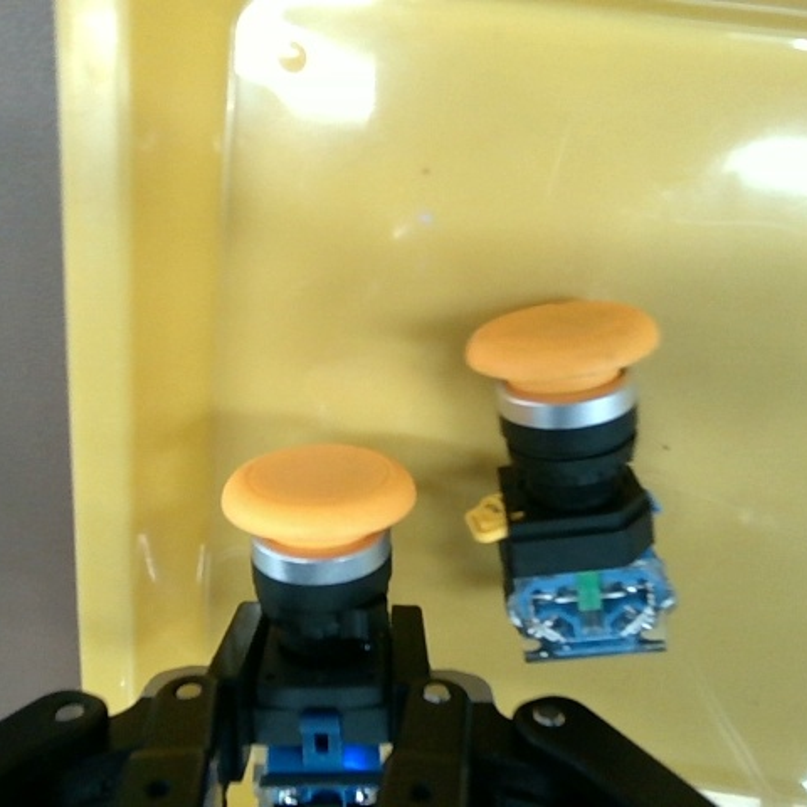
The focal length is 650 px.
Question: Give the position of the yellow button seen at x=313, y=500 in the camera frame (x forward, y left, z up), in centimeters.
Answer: (14.0, 1.3, -2.0)

